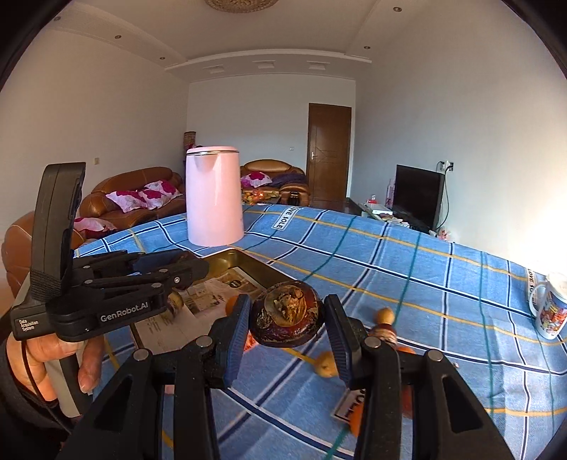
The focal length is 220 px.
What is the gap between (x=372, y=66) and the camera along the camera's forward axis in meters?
2.463

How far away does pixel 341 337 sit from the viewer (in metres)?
0.079

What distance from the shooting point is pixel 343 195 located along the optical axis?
14.570ft

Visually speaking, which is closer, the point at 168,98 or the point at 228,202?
the point at 228,202

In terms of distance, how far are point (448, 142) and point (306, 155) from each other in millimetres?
3154

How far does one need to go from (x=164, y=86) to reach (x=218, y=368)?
15.002 feet

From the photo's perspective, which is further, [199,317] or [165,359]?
[199,317]

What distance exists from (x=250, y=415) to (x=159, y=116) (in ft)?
14.053

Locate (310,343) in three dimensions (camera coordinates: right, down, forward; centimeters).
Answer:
(2.7, 11.1, 22.3)

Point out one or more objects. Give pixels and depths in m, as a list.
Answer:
- dark reddish-brown fruit [286,315]: 0.101 m
- tray [248,260]: 0.327 m

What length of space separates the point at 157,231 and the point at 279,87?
14.279ft

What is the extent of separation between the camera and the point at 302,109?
372.4cm

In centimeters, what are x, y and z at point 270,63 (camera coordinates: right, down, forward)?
(-28.1, -331.7, 298.7)

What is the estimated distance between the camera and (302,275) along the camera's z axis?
35.7 cm

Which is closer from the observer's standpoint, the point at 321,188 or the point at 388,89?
the point at 388,89

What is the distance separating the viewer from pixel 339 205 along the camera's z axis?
168.08 inches

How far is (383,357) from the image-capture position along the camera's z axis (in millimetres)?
63

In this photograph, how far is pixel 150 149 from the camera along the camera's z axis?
9.470 ft
